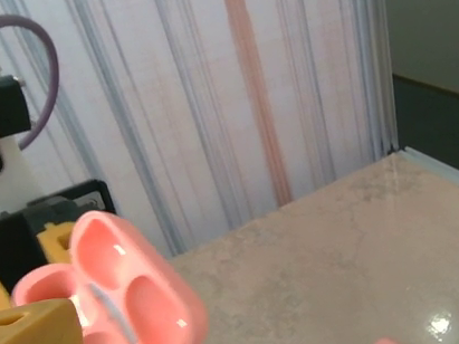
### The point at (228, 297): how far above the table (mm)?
About 0 mm

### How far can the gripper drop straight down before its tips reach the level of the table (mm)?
About 370 mm

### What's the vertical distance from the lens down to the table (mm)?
About 443 mm

